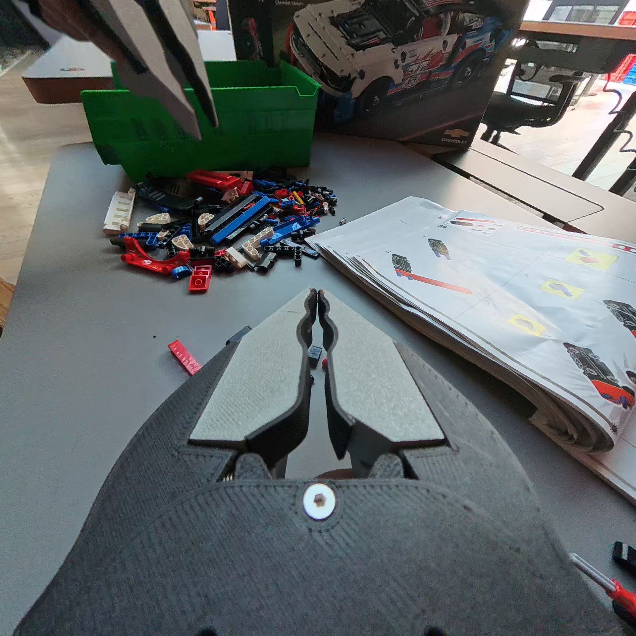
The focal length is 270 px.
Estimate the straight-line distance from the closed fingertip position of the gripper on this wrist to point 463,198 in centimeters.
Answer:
35.0

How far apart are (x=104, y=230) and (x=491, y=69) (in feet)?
2.014

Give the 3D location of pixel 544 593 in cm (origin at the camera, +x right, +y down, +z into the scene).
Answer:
(3.4, 4.1, 4.0)

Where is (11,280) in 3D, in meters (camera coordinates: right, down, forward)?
(-1.433, -0.176, 1.246)

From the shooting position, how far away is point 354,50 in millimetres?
451

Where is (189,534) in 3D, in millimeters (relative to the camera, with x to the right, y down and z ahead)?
(-22, 37, 45)

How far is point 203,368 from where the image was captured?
0.084 m

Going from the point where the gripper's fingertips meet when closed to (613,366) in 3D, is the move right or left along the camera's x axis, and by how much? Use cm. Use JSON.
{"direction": "right", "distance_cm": 18.3}

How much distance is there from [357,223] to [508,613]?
1.087ft

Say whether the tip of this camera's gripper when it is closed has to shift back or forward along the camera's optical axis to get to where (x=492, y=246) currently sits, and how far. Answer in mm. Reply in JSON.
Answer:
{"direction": "forward", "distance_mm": 121}

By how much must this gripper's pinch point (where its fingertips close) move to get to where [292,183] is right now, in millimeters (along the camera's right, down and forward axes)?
(-34, -174, 219)

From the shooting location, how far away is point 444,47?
426 millimetres

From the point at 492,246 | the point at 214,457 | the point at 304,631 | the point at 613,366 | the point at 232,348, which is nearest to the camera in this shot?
the point at 304,631

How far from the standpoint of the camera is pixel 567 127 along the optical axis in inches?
118.17

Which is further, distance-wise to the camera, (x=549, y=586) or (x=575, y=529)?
(x=575, y=529)

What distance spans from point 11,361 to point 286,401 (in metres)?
0.246

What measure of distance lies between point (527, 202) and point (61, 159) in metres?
0.710

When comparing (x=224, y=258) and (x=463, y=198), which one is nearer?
(x=224, y=258)

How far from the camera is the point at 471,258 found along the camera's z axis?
264mm

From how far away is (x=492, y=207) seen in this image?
0.368 meters

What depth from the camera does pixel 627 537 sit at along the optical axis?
140 mm

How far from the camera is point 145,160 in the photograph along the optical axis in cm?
36.0

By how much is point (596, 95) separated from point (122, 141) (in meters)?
6.254

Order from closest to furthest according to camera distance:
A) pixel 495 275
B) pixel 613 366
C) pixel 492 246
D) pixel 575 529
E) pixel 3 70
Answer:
pixel 575 529, pixel 613 366, pixel 495 275, pixel 492 246, pixel 3 70

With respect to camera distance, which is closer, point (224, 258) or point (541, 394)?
point (541, 394)

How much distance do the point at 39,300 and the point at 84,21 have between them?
0.735 feet

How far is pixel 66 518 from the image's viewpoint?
13.8 centimetres
